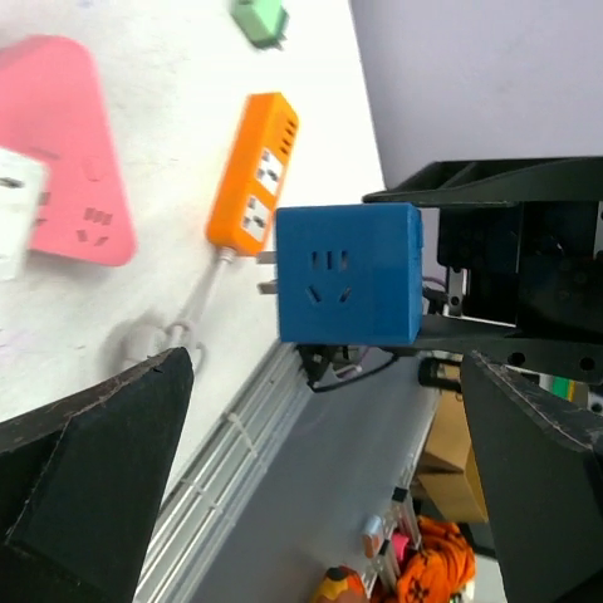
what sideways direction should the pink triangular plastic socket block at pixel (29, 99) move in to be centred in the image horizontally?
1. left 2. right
2.
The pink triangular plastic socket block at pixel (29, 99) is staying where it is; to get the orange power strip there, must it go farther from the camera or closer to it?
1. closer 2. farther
1.
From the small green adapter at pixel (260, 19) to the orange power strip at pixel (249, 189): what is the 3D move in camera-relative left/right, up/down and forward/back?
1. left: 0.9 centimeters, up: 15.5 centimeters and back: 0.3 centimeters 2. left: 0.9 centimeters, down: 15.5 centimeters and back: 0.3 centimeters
2.
